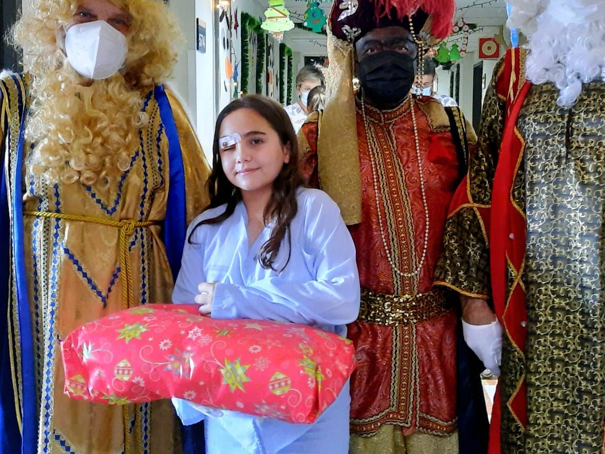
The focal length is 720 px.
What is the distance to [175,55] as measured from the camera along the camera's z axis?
6.30 feet

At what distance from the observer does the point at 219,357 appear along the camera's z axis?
1412 mm

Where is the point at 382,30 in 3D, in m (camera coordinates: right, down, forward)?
(0.20, -0.50, 1.80)

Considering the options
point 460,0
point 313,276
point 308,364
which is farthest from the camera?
point 460,0

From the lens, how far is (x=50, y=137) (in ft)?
5.63

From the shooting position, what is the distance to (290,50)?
1035 centimetres

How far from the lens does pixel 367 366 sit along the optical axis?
181cm

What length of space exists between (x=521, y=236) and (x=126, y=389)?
3.24ft

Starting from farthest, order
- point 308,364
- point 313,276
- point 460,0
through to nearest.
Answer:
point 460,0
point 313,276
point 308,364

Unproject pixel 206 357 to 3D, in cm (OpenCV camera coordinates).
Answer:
(-18, 25, 142)

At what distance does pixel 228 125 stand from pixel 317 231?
0.32m

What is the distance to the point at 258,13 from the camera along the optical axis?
25.0ft

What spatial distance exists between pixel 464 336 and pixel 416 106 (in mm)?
619

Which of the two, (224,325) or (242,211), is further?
(242,211)

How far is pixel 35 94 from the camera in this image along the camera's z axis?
1.80 m

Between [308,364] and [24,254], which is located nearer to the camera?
[308,364]

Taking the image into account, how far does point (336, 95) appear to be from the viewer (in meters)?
1.86

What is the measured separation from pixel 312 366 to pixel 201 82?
11.8 feet

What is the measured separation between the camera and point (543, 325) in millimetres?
1723

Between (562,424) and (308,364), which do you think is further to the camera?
(562,424)

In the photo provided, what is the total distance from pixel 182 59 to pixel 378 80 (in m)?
2.98

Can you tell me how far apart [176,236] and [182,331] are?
449 mm

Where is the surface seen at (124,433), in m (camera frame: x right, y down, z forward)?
(-0.43, 0.50, 1.81)
